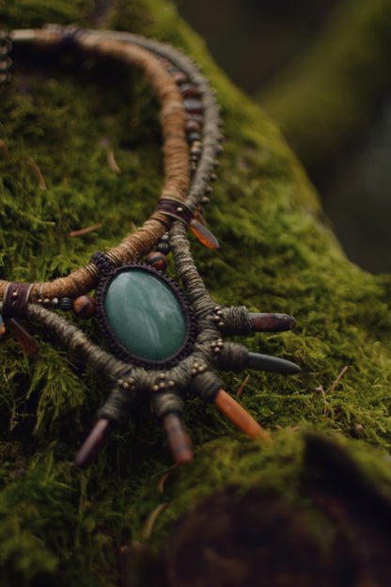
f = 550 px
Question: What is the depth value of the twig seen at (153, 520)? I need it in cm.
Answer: Depth: 17.1 cm.

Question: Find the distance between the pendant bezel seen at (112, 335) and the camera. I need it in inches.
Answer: Roughly 7.6 in from the viewpoint.

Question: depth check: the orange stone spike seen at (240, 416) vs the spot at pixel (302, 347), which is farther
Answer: It's the spot at pixel (302, 347).

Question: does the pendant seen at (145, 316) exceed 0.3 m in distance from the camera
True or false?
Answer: False.

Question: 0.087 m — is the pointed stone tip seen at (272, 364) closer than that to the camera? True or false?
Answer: False.

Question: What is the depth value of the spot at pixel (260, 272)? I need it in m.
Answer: Approximately 0.256 m.

